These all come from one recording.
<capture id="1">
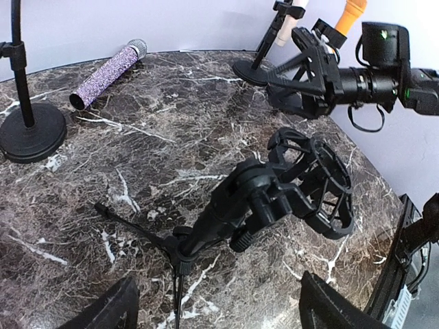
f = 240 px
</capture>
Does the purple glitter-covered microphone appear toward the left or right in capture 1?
Left.
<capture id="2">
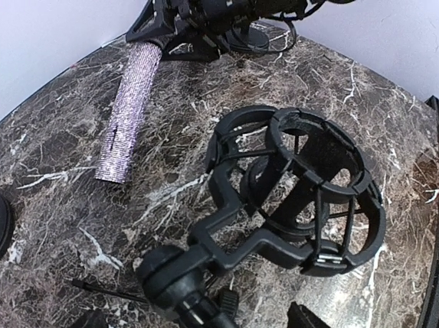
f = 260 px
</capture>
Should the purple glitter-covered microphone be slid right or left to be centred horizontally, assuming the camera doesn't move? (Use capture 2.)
Right.
